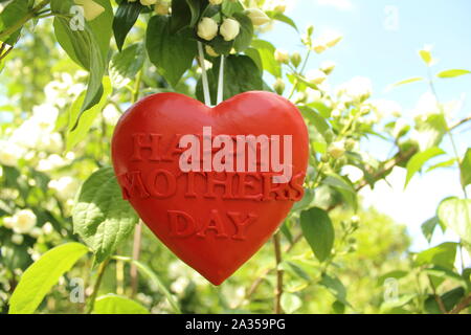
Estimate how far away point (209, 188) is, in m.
0.386
